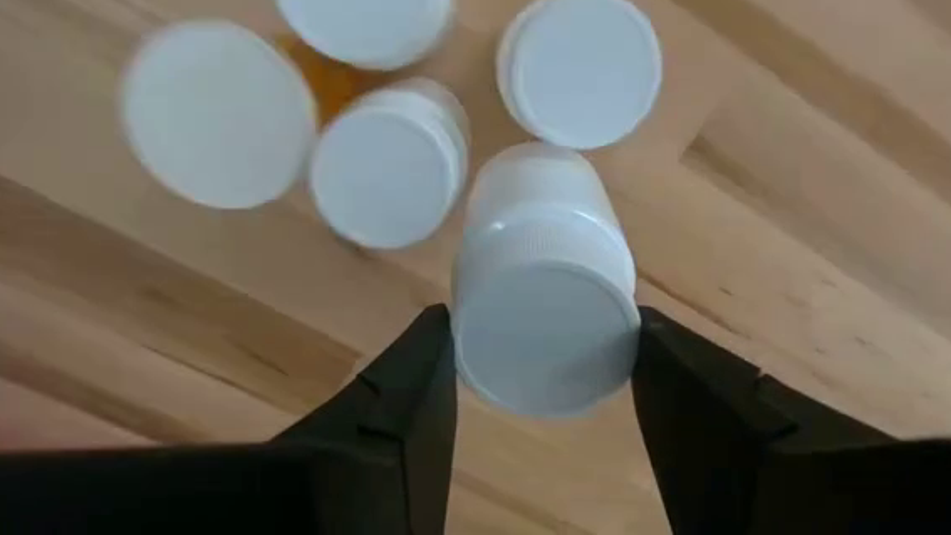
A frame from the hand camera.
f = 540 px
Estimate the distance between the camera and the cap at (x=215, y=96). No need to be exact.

About 127 mm from the camera.

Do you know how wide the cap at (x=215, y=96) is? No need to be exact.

Around 45 mm, I'd say.

